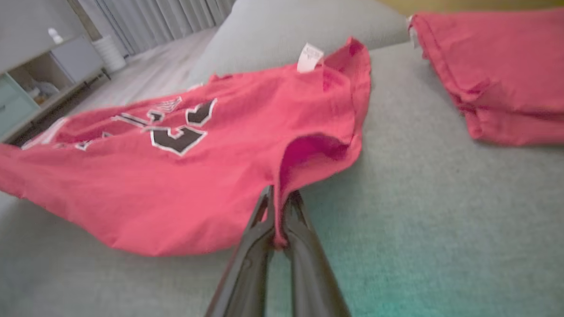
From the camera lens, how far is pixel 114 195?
16.1cm

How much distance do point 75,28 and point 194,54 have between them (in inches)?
63.87

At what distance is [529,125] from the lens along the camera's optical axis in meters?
0.139

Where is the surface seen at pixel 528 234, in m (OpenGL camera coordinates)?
(0.120, -0.037, -0.109)

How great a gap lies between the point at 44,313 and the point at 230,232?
154mm

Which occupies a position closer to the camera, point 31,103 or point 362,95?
point 362,95

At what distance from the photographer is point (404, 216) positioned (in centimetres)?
13.1

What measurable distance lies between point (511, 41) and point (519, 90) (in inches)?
1.82

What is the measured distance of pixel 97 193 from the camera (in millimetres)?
162

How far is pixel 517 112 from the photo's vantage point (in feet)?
0.465

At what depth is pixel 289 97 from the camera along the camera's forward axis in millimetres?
214

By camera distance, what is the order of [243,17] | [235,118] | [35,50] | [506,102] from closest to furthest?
[506,102], [235,118], [243,17], [35,50]

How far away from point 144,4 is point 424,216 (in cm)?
405.7

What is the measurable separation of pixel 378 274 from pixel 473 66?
16.5 centimetres

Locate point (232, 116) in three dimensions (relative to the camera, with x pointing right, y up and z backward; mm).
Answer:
(-49, 41, -235)

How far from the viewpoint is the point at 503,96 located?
0.143m

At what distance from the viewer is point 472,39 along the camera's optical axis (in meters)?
0.178

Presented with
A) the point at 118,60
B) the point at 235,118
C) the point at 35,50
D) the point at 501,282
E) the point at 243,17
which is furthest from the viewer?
the point at 118,60

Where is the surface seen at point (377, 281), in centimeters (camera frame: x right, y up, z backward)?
(4.7, -6.1, -11.2)

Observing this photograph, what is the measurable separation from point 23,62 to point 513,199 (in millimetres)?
2884

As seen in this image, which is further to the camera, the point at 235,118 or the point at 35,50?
the point at 35,50

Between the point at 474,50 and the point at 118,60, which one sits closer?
the point at 474,50

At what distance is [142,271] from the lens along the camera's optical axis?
0.485 feet
